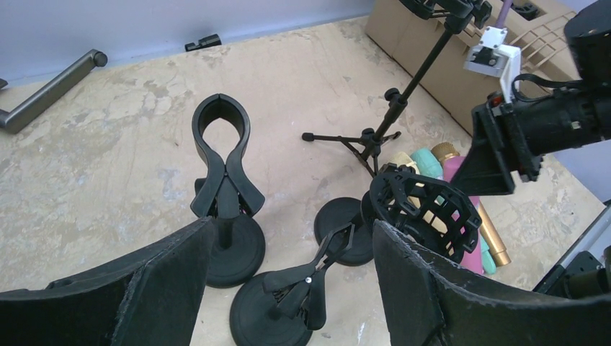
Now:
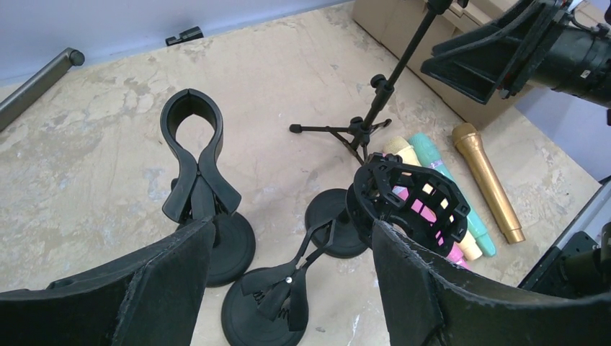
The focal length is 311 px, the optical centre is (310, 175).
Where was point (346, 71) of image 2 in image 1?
[358, 83]
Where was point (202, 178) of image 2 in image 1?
[228, 178]
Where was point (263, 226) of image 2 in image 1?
[273, 231]
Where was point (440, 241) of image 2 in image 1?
[451, 252]
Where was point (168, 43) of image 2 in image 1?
[187, 49]
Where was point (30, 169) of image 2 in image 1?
[51, 164]
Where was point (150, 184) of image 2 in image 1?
[165, 184]
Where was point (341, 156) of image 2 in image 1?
[352, 165]
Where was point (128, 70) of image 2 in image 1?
[148, 73]
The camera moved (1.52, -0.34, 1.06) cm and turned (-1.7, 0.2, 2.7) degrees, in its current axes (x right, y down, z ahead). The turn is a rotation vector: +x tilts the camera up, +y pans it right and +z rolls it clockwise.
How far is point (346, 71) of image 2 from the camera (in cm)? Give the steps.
Same point in image 1: (358, 83)
Lens distortion: small
With the camera's turn undone = (358, 83) rotated by (1.7, -0.2, -2.7) degrees = (353, 71)
Disparity in x = 353 - 346 = 7 px, too small to triangulate
Depth: about 65.7 cm
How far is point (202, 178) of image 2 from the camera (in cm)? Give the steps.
Same point in image 1: (228, 178)
Lens distortion: small
With the camera's turn undone = (228, 178) rotated by (1.7, -0.2, -2.7) degrees = (227, 173)
Disparity in x = 227 - 202 = 25 px
Pixels from centre = 227 - 310 = -83 px
Depth = (focal length * move right - pixels from centre * move ahead) / disparity = (311 * 1.52 - (-83) * 1.06) / 25 = (472.72 - (-87.98)) / 25 = 560.7 / 25 = 22.4 cm
